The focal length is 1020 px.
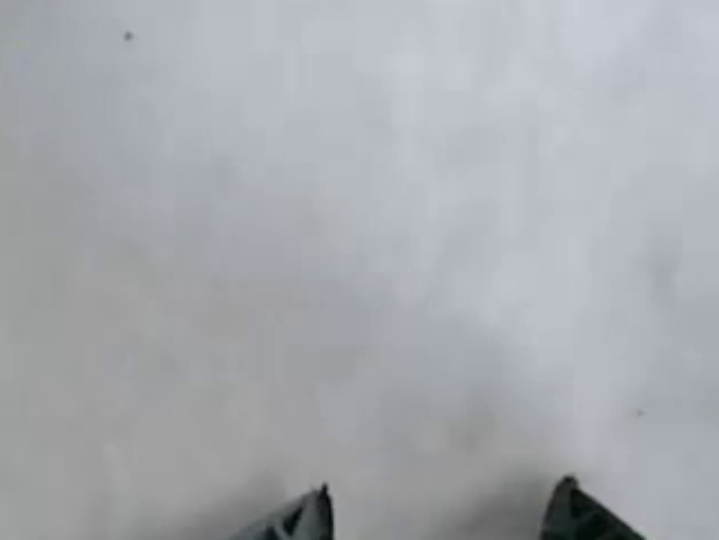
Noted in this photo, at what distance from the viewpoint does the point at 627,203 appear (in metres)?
0.126

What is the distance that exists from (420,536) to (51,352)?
0.053 meters

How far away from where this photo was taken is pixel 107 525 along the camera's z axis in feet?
0.431

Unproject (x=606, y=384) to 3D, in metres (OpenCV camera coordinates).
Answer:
(0.031, 0.014, 0.125)

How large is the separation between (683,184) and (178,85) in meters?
0.064

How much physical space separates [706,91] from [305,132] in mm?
49

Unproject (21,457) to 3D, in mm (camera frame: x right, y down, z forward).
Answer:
(-44, 24, 133)

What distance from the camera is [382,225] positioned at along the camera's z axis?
129 millimetres

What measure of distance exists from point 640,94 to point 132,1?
0.065 meters

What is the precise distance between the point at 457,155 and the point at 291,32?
26 mm

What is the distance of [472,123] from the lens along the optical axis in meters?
0.128

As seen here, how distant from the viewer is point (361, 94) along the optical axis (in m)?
0.130

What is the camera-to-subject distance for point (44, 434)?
13.3cm

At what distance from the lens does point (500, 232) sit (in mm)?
127

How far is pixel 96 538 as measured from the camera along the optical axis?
13.2 centimetres

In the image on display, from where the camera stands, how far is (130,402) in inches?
5.18

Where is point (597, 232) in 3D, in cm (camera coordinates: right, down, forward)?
(2.9, -0.5, 12.6)

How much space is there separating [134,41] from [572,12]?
0.055 meters
